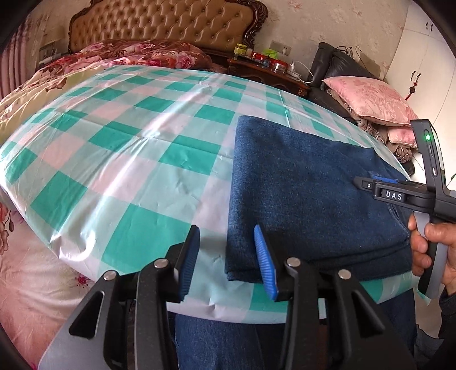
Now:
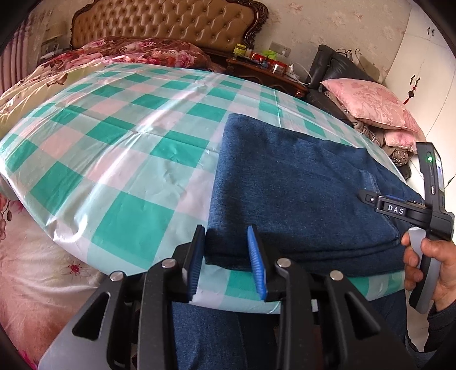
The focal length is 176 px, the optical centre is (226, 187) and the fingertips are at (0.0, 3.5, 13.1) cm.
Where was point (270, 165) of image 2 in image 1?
[287, 169]
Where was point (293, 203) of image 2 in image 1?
[311, 211]
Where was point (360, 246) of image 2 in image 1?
[377, 248]
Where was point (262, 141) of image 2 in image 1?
[276, 143]
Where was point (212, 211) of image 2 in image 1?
[231, 224]
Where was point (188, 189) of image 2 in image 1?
[203, 200]
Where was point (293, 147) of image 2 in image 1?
[306, 149]
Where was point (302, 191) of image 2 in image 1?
[319, 197]
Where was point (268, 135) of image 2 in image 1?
[281, 137]
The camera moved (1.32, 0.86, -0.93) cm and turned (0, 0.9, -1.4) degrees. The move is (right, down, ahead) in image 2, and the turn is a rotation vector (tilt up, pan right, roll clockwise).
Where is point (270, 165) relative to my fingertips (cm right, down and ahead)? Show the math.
Same point in image 1: (287, 169)
Lens distortion: too large to triangulate
Depth ≈ 18.9 cm
Right of the camera = (x - centre x) * depth / focal length = (270 - 226) * 18.9 / 176 = 4.7 cm
Down from the camera = (y - centre y) * depth / focal length = (165 - 187) * 18.9 / 176 = -2.4 cm
From the fingertips = (right, down, depth) - fingertips = (4.7, -2.4, 18.9) - (0.0, 3.5, 13.1) = (4.7, -5.9, 5.8) cm
Between the fingers? no
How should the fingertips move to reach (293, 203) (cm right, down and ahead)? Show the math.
Same point in image 1: (311, 211)
Lens distortion: too large to triangulate
Depth ≈ 16.3 cm
Right of the camera ≈ 6.5 cm
Down from the camera ≈ 1.6 cm
From the fingertips = (right, down, depth) - fingertips = (6.5, 1.6, 16.3) - (0.0, 3.5, 13.1) = (6.5, -1.9, 3.2) cm
Between the fingers? no
